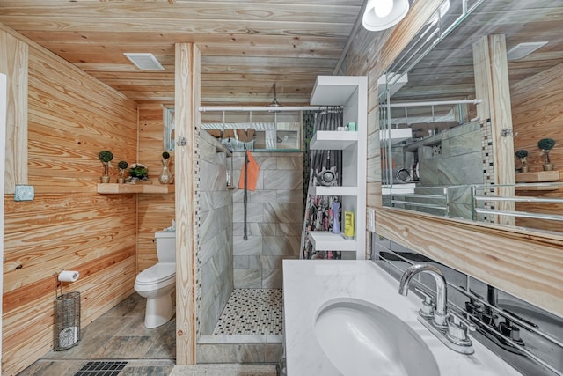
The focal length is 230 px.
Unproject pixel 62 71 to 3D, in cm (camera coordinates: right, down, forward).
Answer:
(-185, -98, 197)

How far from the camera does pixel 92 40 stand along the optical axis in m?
1.73

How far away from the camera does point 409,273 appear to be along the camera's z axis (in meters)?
0.70

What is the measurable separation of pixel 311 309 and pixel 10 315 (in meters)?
2.07

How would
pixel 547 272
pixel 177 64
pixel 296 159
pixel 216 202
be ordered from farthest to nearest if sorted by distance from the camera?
pixel 296 159 > pixel 216 202 > pixel 177 64 > pixel 547 272

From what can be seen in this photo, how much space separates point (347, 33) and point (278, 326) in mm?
2357

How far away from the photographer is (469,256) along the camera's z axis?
0.68m

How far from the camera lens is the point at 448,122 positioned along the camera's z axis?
2.42 feet

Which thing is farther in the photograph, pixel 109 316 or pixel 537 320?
pixel 109 316

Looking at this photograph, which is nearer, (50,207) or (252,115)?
(50,207)

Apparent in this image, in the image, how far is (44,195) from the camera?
1782 millimetres

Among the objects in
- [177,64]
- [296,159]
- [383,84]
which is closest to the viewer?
[383,84]

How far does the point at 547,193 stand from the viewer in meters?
0.46

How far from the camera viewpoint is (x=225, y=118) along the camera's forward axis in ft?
9.44

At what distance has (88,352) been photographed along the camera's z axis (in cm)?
176

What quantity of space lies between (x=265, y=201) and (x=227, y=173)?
554 mm

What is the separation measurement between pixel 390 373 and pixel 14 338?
2.31 m

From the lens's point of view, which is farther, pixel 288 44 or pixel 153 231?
pixel 153 231

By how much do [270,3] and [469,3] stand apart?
109 cm

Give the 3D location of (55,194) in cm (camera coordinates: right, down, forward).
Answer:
(-181, 5, 187)

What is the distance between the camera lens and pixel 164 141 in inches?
115

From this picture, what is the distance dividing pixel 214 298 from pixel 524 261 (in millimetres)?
2056

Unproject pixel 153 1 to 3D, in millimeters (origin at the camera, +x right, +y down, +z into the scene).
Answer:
(-752, -1096, 1369)
